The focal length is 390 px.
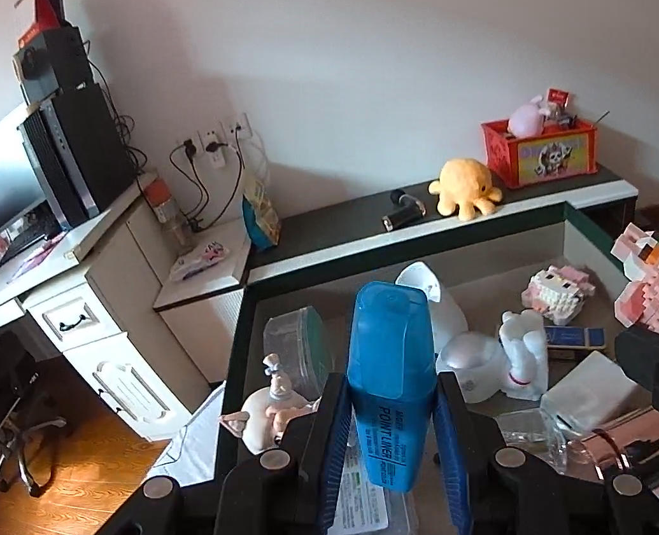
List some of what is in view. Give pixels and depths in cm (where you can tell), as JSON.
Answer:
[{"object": "clear plastic case", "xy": [358, 520]}, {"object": "teal-lidded tub", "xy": [295, 342], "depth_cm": 24.2}, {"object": "white toy", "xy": [498, 361], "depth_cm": 19.4}, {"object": "pig figurine", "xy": [269, 418], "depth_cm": 17.5}, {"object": "blue highlighter", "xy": [393, 368], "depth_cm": 9.2}, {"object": "storage box", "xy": [578, 231], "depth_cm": 26.3}]

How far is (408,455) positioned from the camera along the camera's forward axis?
11.1cm

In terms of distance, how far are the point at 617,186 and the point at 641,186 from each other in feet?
1.836

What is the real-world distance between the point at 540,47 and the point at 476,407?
1.260 m

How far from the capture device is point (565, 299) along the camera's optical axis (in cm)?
22.9

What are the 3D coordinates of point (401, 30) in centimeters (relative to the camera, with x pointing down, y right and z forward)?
(-70.3, 18.7, 99.4)

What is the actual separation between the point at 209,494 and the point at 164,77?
1271mm

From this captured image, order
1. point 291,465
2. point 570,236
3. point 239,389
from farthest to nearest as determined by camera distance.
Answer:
point 570,236
point 239,389
point 291,465

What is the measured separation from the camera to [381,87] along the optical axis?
109.1 cm

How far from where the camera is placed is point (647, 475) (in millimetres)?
105

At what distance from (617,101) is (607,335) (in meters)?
1.361

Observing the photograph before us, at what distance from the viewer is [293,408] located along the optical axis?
0.172 meters

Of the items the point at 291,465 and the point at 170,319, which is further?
the point at 170,319

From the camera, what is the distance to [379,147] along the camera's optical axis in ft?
3.901

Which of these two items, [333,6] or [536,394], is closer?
[536,394]

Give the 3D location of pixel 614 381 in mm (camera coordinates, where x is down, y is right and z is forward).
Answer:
(62, 154, 166)

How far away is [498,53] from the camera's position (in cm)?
101.1

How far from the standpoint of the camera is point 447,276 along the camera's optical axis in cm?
30.5
